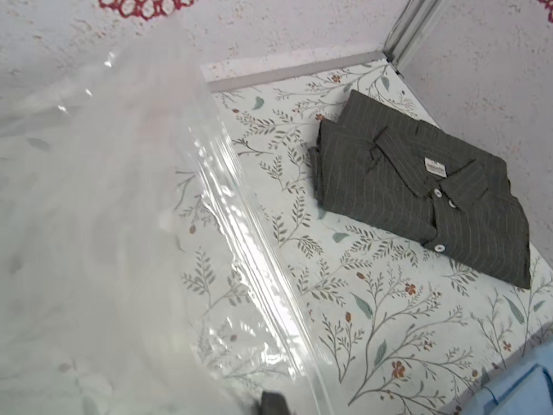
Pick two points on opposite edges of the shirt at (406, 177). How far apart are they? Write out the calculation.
Physical size ≈ 31.1 cm
Opposite edges: (318, 141), (528, 226)
Apparent size = √((528 - 318)² + (226 - 141)²) = 227 px
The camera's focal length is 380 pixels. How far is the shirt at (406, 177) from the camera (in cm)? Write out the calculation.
Depth = focal length × physical size / apparent size = 380 × 31.1 / 227 = 52.1 cm
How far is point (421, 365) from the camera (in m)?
0.390
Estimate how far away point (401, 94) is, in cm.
60.9
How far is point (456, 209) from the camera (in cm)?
48.8
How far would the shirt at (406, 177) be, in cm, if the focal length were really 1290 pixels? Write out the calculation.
Depth = focal length × physical size / apparent size = 1290 × 31.1 / 227 = 176.7 cm
